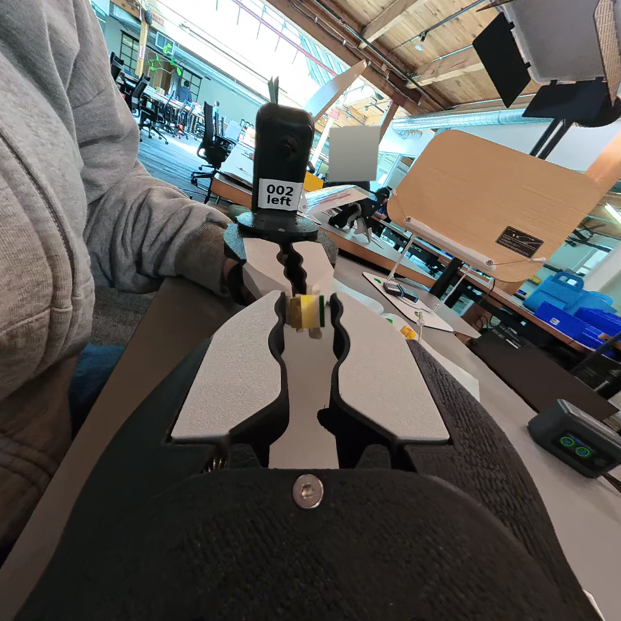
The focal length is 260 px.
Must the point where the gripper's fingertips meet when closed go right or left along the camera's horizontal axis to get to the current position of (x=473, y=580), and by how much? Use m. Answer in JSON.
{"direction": "right", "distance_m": 0.025}

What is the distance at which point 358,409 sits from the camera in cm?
6.9

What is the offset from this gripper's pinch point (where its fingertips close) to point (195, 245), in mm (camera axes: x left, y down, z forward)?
(123, -62, 134)

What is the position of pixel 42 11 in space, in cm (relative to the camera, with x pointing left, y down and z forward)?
(14.4, -16.0, 14.0)

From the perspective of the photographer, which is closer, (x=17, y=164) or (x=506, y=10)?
(x=17, y=164)

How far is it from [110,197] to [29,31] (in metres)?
0.136

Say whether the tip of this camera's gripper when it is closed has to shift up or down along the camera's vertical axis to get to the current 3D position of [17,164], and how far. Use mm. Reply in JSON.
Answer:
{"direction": "up", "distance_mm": 58}

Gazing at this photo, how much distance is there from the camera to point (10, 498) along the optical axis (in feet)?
0.498

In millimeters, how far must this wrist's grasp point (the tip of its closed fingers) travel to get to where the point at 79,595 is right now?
122

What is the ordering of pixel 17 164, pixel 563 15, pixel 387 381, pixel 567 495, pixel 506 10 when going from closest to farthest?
1. pixel 387 381
2. pixel 17 164
3. pixel 567 495
4. pixel 563 15
5. pixel 506 10

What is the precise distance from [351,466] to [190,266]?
0.246 metres

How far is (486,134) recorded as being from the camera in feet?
13.566

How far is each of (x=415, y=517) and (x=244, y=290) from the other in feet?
0.575

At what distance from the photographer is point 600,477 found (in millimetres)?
342

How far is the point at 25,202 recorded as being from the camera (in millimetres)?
117

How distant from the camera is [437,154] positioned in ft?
1.946

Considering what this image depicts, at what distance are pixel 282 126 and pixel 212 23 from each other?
24.237ft

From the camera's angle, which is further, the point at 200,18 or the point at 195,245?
the point at 200,18

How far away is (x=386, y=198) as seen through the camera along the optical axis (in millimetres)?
1169

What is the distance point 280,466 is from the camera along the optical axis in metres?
0.165

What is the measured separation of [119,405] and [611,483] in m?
0.567

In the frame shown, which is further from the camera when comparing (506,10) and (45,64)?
(506,10)

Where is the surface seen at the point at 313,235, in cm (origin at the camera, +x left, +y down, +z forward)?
(-0.2, -6.5, 22.6)

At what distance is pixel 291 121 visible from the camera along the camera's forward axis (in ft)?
0.632

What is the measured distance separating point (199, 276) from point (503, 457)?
0.955ft

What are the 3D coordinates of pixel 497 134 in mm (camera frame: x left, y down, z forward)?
(-2864, -2686, 3981)

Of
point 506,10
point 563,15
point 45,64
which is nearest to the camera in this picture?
point 45,64
